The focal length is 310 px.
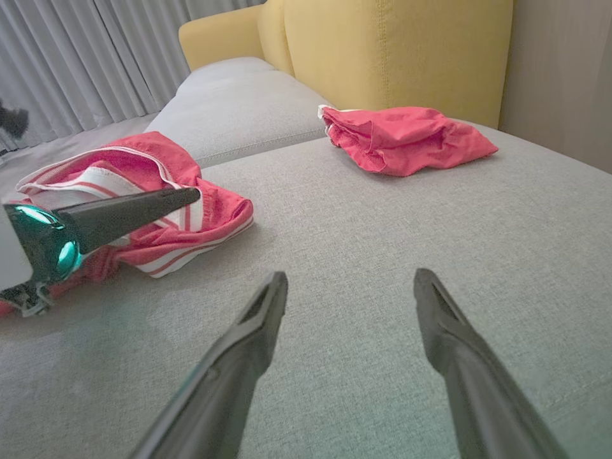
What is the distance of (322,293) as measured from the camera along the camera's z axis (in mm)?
221

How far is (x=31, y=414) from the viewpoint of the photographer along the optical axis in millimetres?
194

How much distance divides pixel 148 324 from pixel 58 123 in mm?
4147

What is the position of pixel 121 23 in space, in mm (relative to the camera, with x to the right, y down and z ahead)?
(-1687, -1895, 3176)

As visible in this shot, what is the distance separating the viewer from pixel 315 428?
0.156m

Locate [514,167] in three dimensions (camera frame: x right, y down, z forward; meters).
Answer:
(0.222, -0.067, 0.314)

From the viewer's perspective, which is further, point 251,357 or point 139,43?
point 139,43

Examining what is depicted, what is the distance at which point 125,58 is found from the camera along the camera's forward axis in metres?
3.313

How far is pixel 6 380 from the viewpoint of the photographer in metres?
0.216

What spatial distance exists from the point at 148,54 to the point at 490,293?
3.933 metres

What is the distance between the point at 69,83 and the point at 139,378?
4074mm

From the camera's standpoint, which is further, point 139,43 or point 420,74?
point 139,43

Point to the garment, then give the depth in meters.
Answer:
(148, 160), 0.305 meters

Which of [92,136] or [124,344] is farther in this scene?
[92,136]

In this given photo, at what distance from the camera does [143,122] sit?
321.3 cm

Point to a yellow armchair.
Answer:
(396, 51)

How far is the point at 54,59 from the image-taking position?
321.2cm

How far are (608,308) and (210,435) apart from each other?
0.244 metres

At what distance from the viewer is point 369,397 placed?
16.2cm
